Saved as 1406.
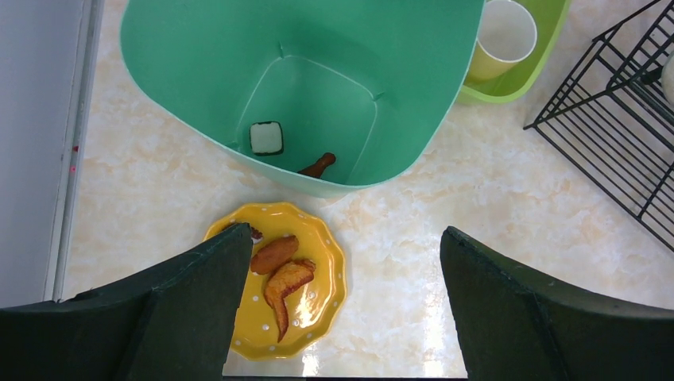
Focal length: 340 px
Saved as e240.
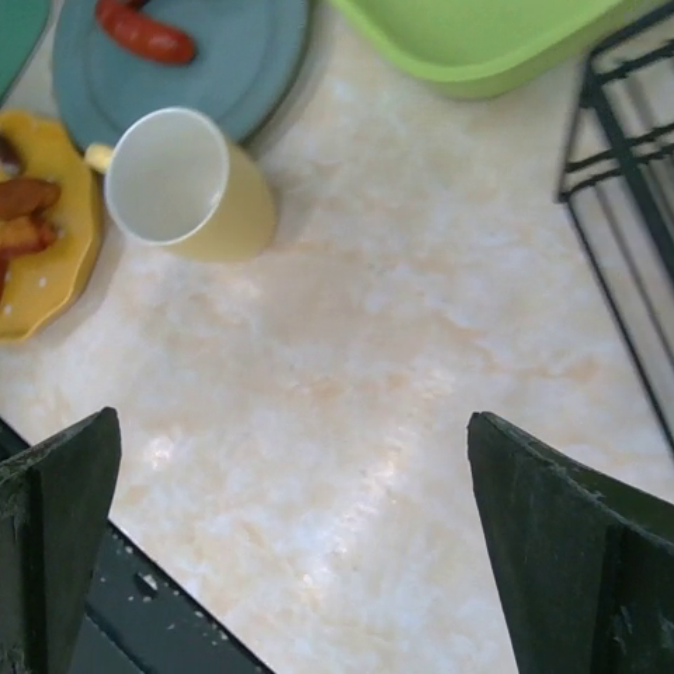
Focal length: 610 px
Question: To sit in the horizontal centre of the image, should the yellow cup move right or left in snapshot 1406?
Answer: left

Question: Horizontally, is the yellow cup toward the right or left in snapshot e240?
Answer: left

